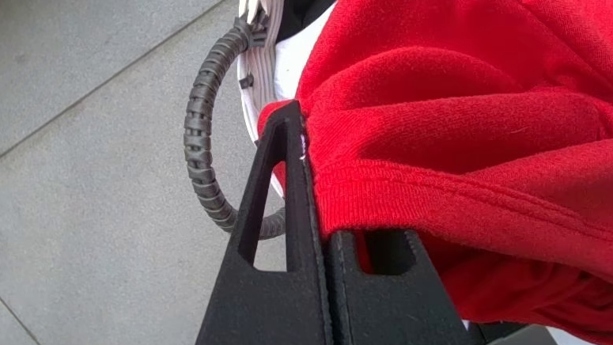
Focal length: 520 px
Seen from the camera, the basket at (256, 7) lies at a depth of 283 millimeters.
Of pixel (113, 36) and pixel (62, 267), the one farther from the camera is pixel (62, 267).
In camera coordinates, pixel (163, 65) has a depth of 617 millimeters.
